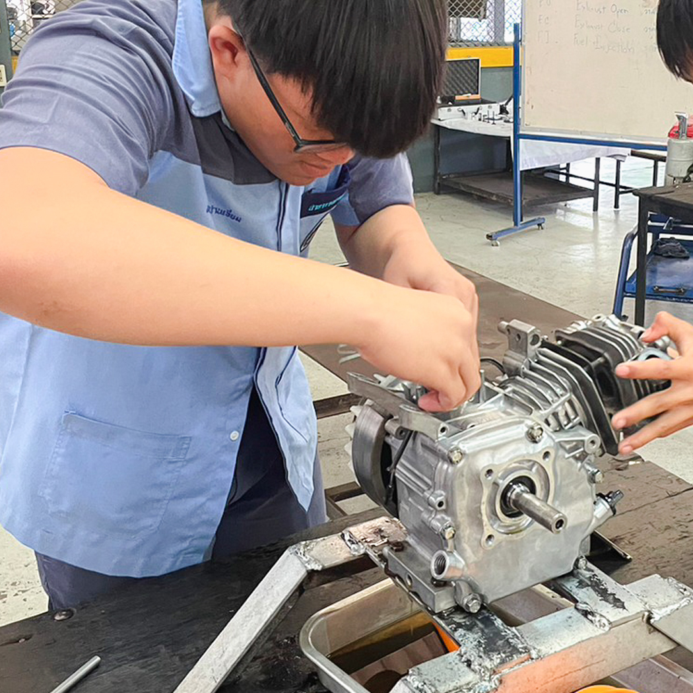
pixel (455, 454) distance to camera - 115 cm
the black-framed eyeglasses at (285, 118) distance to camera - 116 cm
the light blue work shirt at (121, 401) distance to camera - 129 cm
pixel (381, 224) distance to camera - 156 cm
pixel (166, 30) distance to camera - 125 cm
